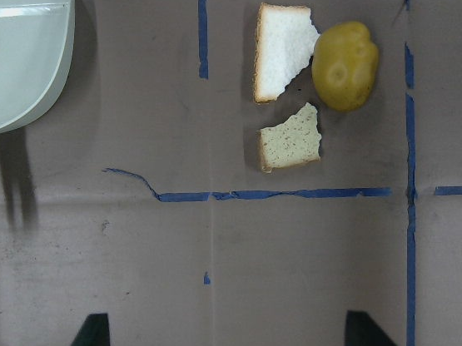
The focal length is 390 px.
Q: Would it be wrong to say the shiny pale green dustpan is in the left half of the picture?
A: no
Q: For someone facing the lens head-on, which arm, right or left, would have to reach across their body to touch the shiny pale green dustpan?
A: left
